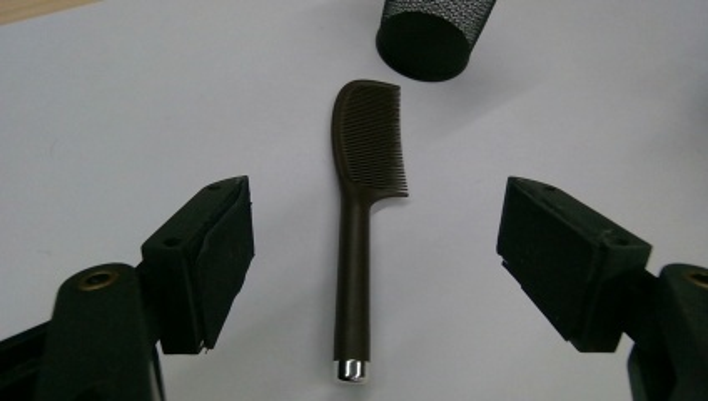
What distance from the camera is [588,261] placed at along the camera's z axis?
0.074 meters

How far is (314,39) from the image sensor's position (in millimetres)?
309

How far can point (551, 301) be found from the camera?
0.278ft

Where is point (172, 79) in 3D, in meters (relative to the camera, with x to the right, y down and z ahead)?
(-0.136, -0.091, 0.271)

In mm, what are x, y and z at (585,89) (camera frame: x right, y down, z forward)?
(205, -99, 319)

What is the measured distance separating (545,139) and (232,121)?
240mm

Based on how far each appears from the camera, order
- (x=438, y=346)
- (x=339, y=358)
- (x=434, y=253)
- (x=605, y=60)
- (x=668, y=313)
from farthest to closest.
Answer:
(x=605, y=60), (x=434, y=253), (x=438, y=346), (x=339, y=358), (x=668, y=313)

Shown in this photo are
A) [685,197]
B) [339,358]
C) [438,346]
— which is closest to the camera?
[339,358]

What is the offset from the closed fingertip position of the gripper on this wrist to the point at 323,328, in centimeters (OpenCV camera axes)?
(-2.7, 6.9, 8.9)

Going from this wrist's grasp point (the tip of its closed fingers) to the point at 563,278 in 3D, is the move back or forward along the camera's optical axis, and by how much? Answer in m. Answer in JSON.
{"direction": "back", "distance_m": 0.031}

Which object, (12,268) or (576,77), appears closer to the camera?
(12,268)

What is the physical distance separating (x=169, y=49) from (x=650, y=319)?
12.95 inches

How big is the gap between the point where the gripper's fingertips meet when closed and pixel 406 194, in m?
0.131

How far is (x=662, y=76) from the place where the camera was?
1.116 ft

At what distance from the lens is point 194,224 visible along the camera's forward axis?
0.255 ft

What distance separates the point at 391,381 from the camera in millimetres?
192

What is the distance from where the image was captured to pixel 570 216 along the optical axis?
8.0cm

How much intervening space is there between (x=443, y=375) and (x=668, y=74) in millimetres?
361

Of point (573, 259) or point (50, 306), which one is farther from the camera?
point (50, 306)

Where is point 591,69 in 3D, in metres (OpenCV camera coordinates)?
(0.220, -0.122, 0.333)

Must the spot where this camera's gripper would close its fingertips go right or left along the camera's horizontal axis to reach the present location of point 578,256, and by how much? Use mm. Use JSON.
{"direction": "right", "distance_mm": 38}

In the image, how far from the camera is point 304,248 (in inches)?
8.71

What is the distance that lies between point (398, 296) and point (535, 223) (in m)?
0.136

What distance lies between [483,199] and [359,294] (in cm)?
11.6

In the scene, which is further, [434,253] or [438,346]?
[434,253]

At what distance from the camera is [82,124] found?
0.243 m

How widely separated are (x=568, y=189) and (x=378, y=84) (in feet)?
0.537
